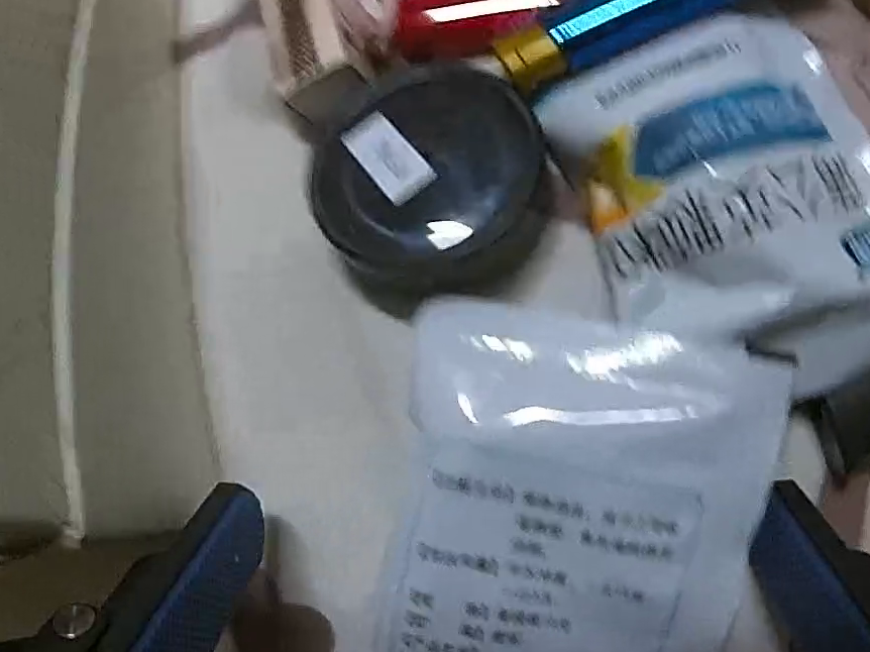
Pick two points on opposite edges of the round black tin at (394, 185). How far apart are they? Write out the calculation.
True size ≈ 4.9 cm
Endpoints: (308, 197), (551, 166)
Size in the image = √((551 − 308)² + (197 − 166)²) = 245 px
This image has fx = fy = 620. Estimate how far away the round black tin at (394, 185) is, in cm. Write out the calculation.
Distance from the camera = focal length × true size / size in the image = 620 × 4.9 / 245 = 12.4 cm
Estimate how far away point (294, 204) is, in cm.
13.7
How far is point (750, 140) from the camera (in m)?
0.103
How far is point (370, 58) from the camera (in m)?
0.138
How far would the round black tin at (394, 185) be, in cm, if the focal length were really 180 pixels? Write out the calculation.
Distance from the camera = focal length × true size / size in the image = 180 × 4.9 / 245 = 3.6 cm
